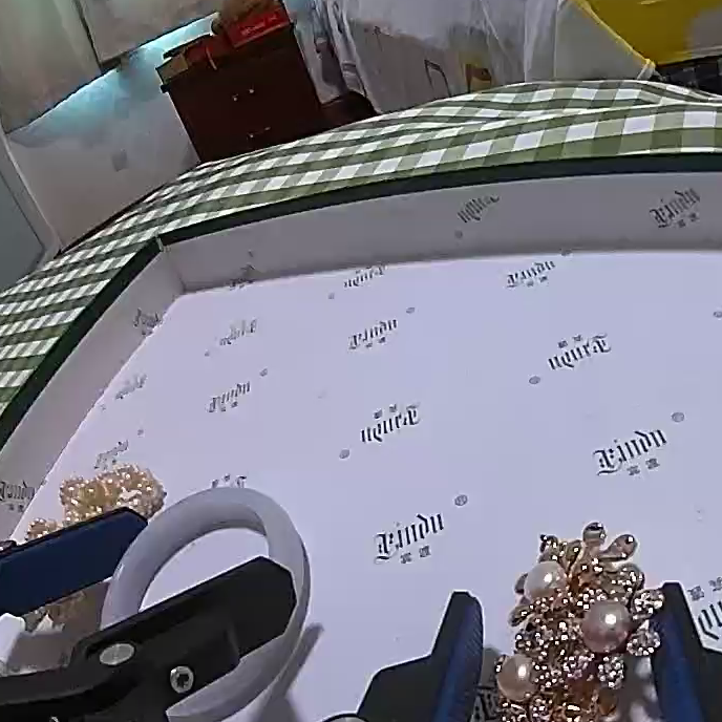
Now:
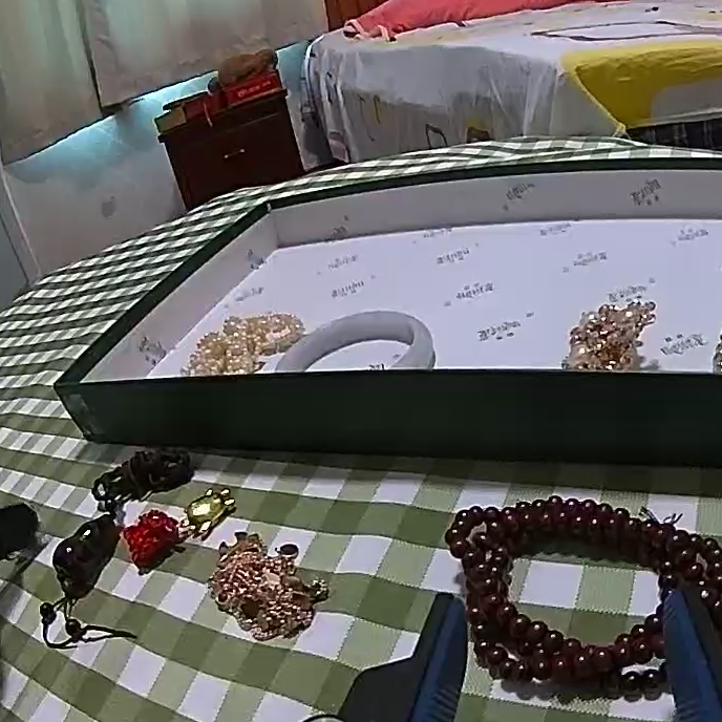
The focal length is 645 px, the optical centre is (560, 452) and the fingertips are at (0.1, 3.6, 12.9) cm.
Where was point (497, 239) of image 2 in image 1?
[443, 295]
